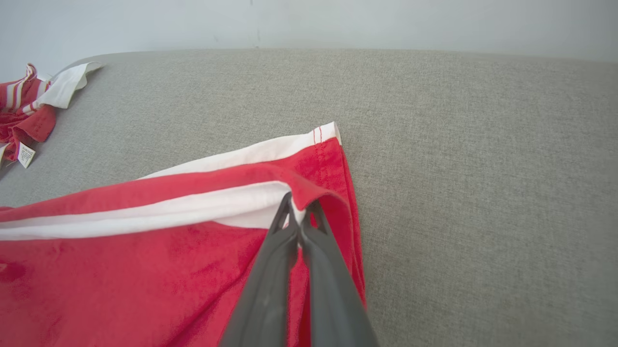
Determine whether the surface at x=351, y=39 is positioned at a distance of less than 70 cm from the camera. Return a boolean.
True

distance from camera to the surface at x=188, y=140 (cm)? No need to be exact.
22 cm.

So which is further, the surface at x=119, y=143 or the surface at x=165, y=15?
The surface at x=165, y=15.

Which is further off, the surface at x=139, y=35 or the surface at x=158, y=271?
The surface at x=139, y=35.

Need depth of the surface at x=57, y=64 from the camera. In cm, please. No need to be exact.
72 cm.

